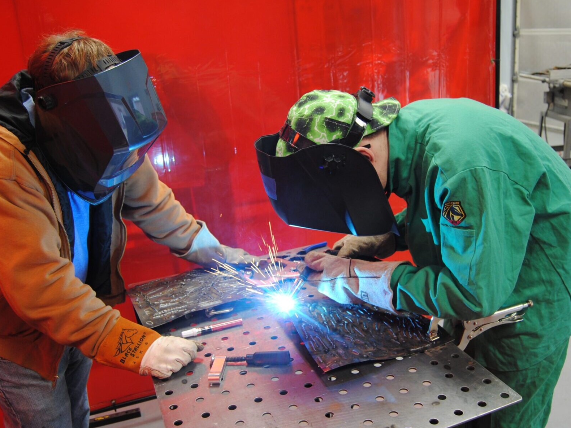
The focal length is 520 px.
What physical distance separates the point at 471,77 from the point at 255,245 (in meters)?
1.62

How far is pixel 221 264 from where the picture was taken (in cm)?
219

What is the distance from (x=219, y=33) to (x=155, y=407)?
2058 millimetres

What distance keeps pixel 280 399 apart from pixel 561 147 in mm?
6659

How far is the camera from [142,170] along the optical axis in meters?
1.98

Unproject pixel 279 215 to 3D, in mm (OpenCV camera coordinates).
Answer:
(-17, 4, 1576)

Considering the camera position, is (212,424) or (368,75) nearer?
(212,424)

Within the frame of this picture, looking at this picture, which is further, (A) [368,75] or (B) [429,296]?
(A) [368,75]

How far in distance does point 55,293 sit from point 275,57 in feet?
5.48

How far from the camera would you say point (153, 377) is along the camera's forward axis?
5.04ft

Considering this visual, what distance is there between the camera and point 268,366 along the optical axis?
152 cm

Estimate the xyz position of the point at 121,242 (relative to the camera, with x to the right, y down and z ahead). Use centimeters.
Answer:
(-61, 11, 196)

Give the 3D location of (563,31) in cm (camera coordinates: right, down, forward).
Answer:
(399, -261, 743)

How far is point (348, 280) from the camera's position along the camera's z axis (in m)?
1.63

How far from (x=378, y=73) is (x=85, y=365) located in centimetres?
208

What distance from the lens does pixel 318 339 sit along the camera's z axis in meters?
1.57

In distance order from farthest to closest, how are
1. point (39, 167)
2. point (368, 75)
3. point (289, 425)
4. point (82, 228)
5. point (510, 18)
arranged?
point (510, 18), point (368, 75), point (82, 228), point (39, 167), point (289, 425)

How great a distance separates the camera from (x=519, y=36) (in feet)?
26.3

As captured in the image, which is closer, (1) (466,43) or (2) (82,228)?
(2) (82,228)

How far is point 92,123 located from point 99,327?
0.58 meters

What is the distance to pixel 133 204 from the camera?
2031 millimetres

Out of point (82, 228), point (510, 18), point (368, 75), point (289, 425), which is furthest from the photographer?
point (510, 18)

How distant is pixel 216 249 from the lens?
2201mm
